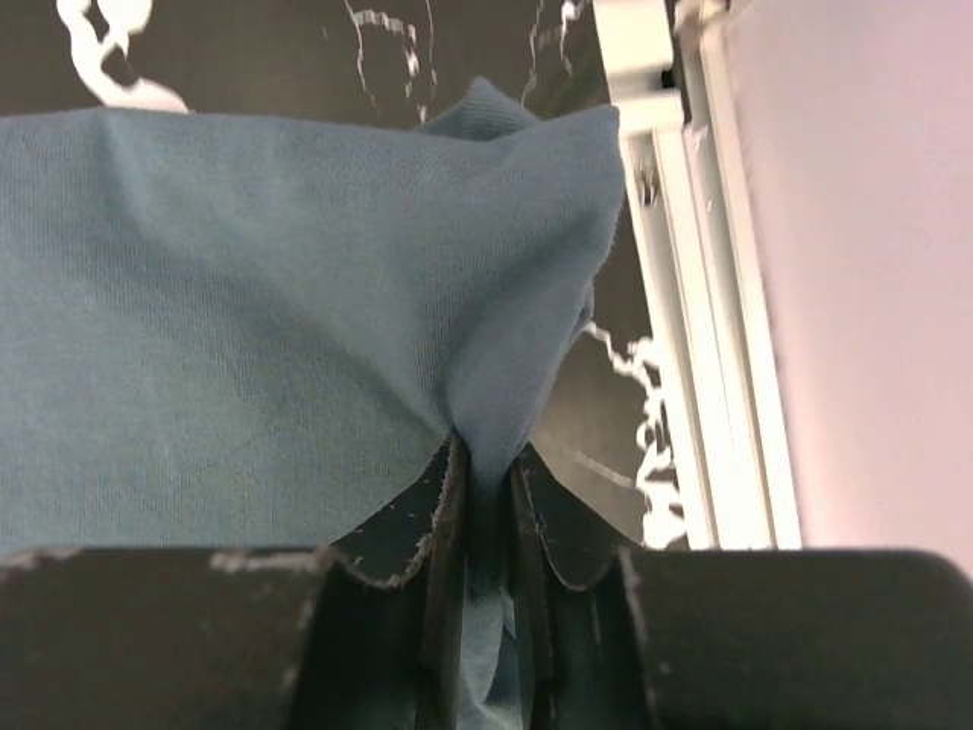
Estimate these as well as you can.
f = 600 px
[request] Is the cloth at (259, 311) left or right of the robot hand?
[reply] left
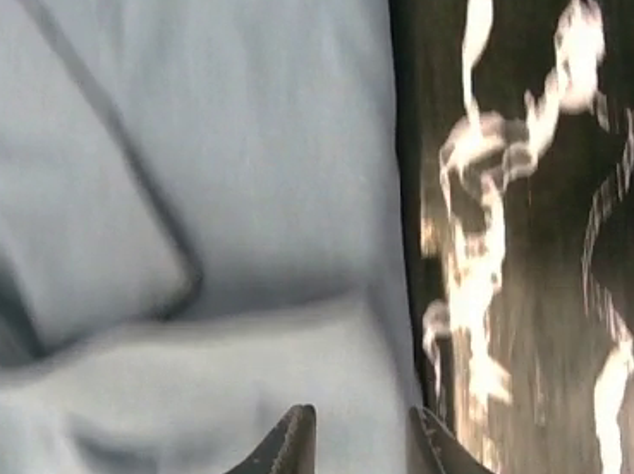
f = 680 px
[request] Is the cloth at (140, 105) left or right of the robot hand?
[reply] left
